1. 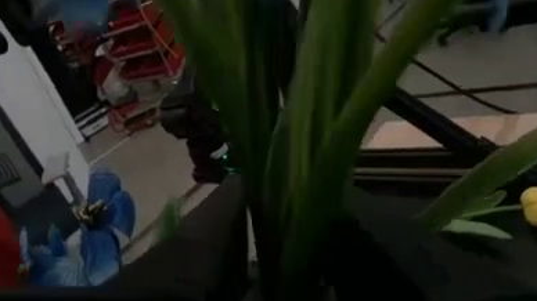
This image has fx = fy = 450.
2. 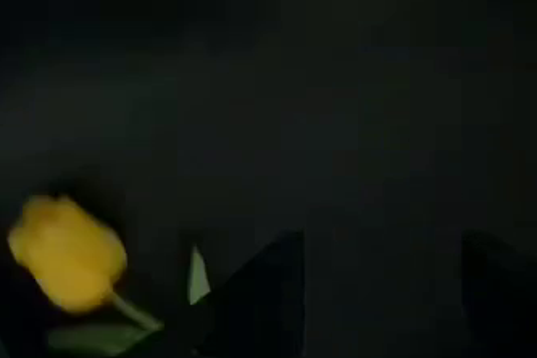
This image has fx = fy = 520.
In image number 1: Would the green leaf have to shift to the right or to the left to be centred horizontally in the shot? left
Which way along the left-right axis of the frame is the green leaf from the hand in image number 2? left
